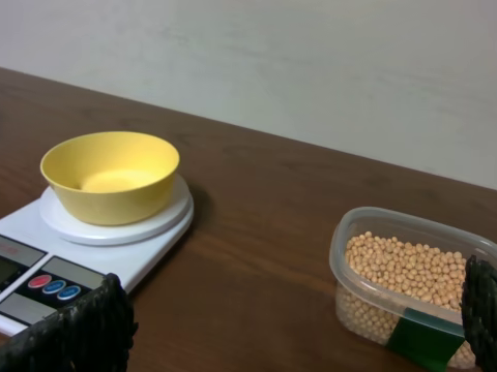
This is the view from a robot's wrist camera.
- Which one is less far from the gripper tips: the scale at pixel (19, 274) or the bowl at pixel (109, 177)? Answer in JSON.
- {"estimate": "scale"}
